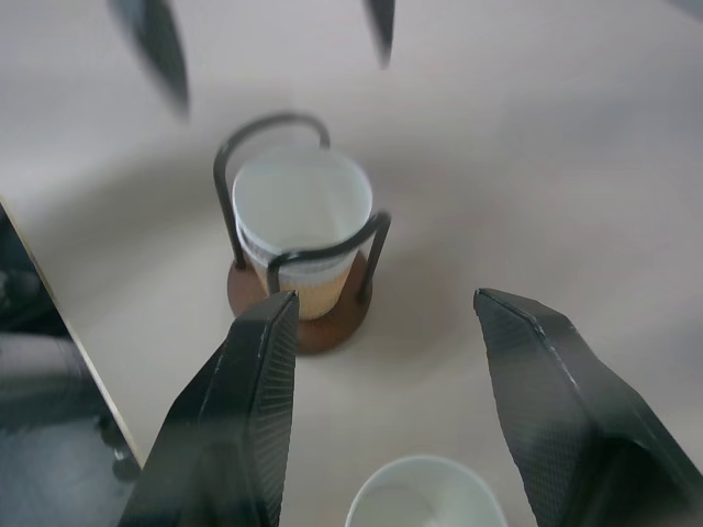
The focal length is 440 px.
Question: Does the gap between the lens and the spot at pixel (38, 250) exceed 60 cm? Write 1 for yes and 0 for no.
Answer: 0

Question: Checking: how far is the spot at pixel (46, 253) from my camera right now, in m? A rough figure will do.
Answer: Estimated at 0.31 m.

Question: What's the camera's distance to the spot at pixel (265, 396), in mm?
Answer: It's about 68 mm away.

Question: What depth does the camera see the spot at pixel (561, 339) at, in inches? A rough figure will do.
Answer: I'd estimate 3 in.

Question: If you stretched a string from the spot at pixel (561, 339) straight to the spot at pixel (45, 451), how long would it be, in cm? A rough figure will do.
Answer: They're about 110 cm apart.

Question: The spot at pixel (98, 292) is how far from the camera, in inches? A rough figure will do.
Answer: The depth is 12 in.

